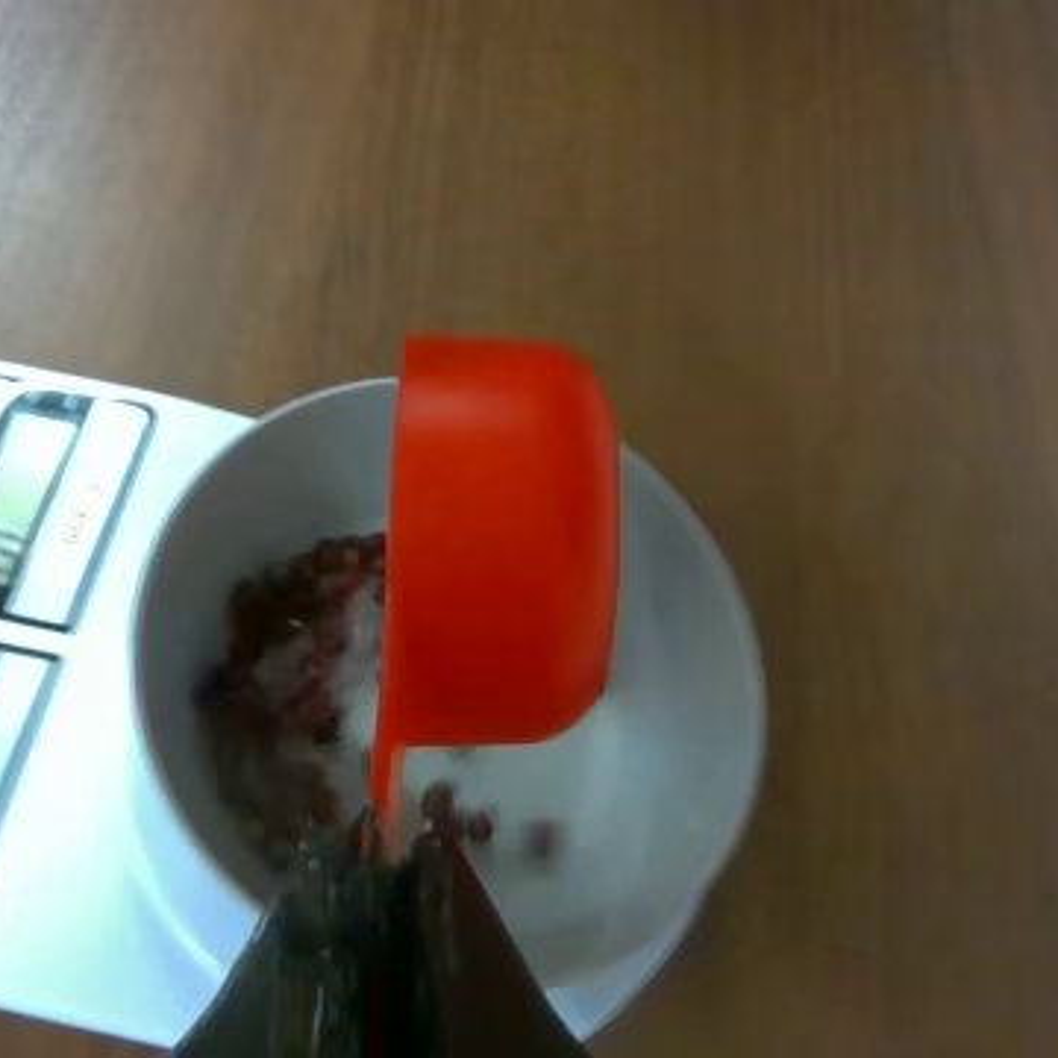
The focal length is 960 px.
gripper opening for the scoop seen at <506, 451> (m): 0.026
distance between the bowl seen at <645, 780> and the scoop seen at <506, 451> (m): 0.129
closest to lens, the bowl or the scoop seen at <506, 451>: scoop
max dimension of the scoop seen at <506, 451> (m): 0.047
